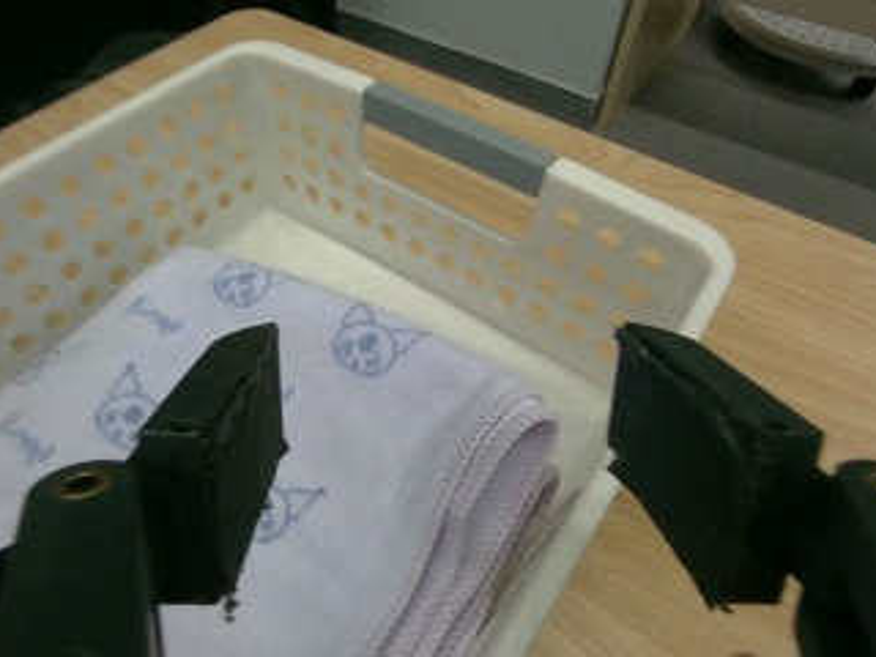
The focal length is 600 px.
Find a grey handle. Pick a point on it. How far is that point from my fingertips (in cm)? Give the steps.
Where the fingertips would meet: at (445, 362), depth ~ 11.2 cm
Grey handle: at (464, 140), depth ~ 20.9 cm
Forward = object depth - fingertip depth = 20.9 - 11.2 = 9.7 cm
Right of the fingertips ~ 1.4 cm
Down from the fingertips ~ -7.2 cm
Total distance = sqrt(forward**2 + right**2 + down**2) = sqrt(9.7**2 + 1.4**2 + (-7.2)**2) = 12.2 cm
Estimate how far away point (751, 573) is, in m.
0.072
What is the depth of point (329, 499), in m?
0.174
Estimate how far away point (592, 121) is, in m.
1.313
